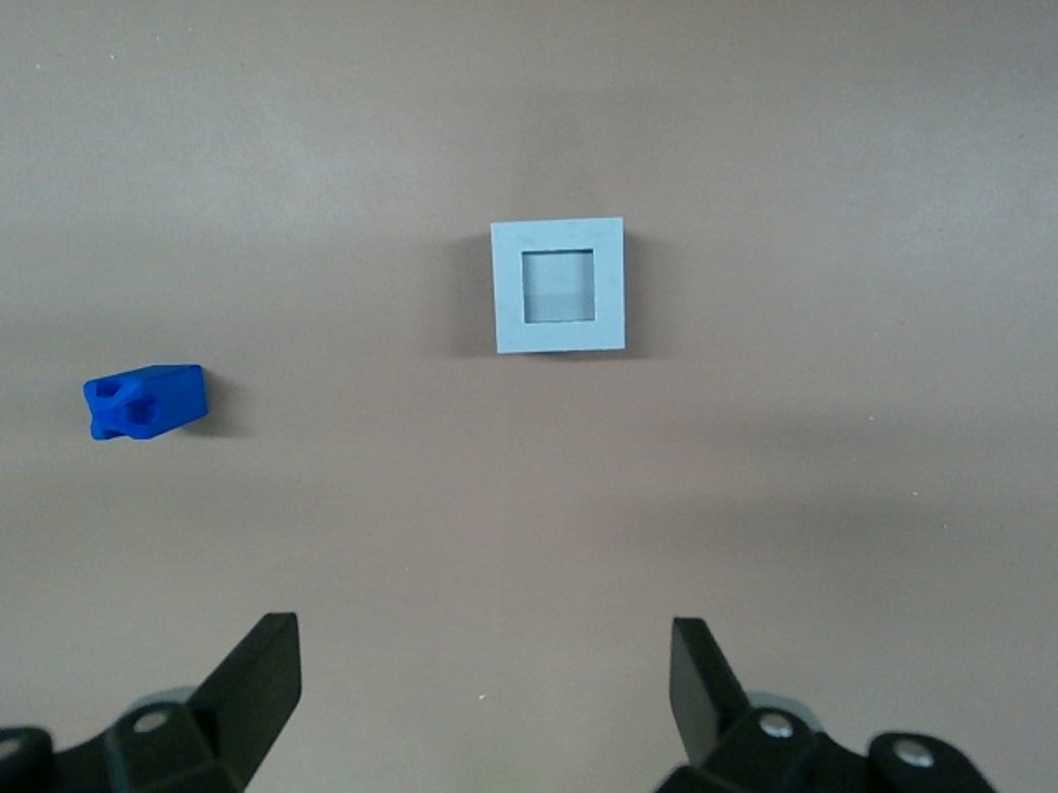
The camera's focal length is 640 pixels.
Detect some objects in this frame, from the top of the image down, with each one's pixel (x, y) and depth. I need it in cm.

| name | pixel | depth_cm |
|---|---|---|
| blue plastic block | [559, 284] | 44.6 |
| blue plastic block | [151, 402] | 48.5 |

